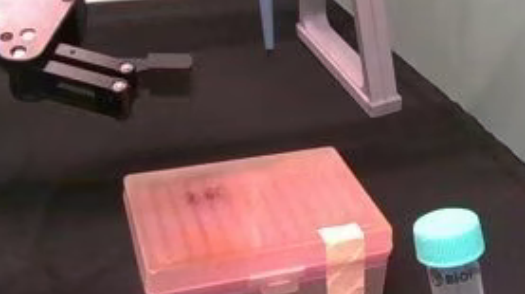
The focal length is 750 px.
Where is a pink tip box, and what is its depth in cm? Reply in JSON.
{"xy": [249, 238], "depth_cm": 34.7}
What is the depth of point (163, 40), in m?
0.66
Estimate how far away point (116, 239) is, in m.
0.42
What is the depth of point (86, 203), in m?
0.45
